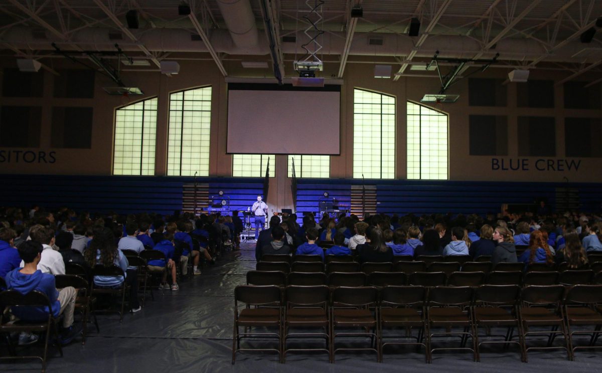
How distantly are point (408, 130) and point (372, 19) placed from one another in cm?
587

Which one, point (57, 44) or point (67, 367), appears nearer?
point (67, 367)

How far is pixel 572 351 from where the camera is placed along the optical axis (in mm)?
4453

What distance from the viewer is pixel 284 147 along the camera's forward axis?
57.3 ft

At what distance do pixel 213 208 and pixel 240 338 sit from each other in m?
13.8

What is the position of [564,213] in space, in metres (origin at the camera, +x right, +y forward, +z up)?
(9.23, 14.83, -0.96)

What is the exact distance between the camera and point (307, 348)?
4738 mm

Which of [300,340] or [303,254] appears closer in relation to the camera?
[300,340]

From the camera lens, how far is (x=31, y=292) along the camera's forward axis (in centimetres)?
391

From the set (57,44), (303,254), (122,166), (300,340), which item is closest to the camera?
(300,340)

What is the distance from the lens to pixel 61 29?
1495cm

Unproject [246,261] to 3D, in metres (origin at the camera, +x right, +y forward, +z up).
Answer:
(-1.44, 11.23, -1.99)

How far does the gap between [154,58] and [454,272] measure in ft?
47.8

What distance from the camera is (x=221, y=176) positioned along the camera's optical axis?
18.8 m

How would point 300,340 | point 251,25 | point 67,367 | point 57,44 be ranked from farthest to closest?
1. point 57,44
2. point 251,25
3. point 300,340
4. point 67,367

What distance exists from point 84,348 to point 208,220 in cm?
679

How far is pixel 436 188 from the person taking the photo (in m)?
19.0

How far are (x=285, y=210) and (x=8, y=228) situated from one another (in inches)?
463

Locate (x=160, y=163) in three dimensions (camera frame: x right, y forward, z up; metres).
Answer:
(-6.26, 18.83, 1.02)

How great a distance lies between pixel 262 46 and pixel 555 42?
10.7 meters

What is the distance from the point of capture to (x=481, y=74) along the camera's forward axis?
19469mm

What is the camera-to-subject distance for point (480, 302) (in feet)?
19.4

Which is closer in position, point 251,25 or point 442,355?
point 442,355
